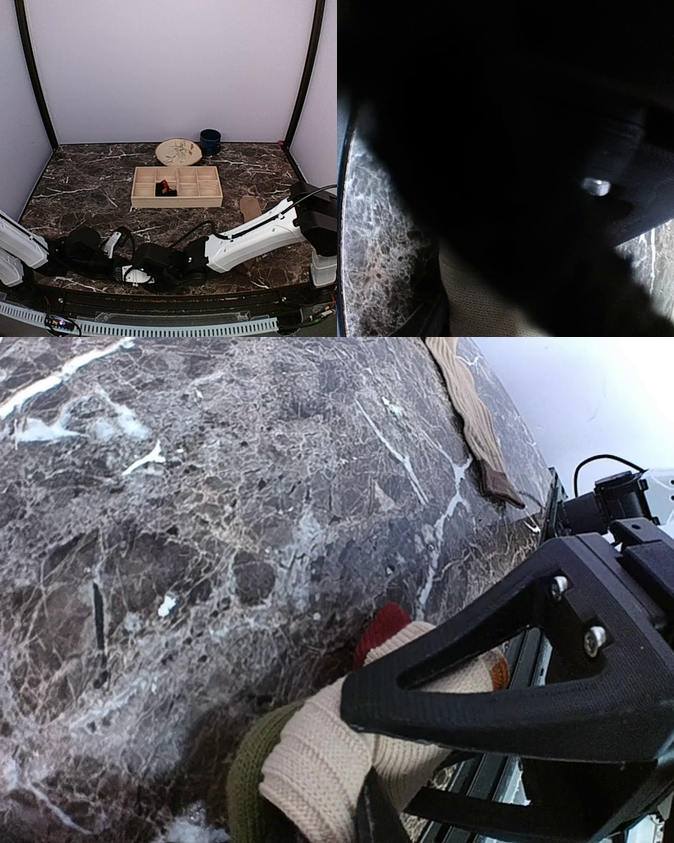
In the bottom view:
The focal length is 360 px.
Query: Does the camera see the spot at (411,440) from a shorter distance than the bunched striped sock at (313,771)? True or false?
Result: False.
Query: What is the depth separation between the spot at (627,620) and the spot at (210,481), the farther of the two?
Result: About 4.8 centimetres.
Query: How far is the spot at (584,507) to the bunched striped sock at (313,771)?
Result: About 50.2 centimetres.
Query: What's the camera's distance to the spot at (125,678)?
Result: About 8.0 centimetres.
Query: Using depth, how far is the spot at (36,577) from the spot at (210,481)?
Result: About 6.2 centimetres.
